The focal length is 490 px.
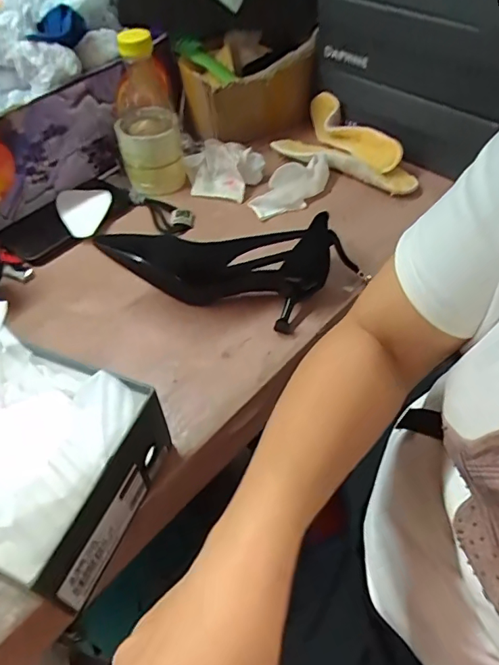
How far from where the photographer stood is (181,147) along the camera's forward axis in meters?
0.717

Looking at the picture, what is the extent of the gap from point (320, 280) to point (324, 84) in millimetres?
416

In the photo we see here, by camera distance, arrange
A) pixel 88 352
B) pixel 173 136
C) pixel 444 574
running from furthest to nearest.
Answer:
pixel 173 136
pixel 88 352
pixel 444 574

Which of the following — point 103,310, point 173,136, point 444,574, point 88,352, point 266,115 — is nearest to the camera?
point 444,574

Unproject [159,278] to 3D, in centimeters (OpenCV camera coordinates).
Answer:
(-9.8, -5.9, 53.7)

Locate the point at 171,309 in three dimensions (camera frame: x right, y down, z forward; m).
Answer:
(-0.089, -0.027, 0.565)

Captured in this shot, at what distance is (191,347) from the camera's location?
0.529 metres

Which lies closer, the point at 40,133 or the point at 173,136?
the point at 40,133

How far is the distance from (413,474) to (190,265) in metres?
0.289

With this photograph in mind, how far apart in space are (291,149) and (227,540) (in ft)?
2.159

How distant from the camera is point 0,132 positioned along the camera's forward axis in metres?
0.575

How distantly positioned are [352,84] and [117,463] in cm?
65.7

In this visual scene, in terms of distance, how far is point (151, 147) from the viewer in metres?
0.651

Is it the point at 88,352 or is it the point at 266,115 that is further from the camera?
the point at 266,115

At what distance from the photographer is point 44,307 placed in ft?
1.884

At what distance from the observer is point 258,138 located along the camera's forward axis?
2.591 feet

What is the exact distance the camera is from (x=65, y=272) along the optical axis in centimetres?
62.0

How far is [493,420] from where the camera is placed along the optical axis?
25.6cm

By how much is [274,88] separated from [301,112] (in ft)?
0.331

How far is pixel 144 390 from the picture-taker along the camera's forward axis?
39.6 centimetres

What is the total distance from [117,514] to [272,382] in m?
0.197

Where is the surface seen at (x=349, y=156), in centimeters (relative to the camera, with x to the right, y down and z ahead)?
(14.4, -25.2, 70.6)

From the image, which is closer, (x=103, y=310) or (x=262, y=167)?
(x=103, y=310)
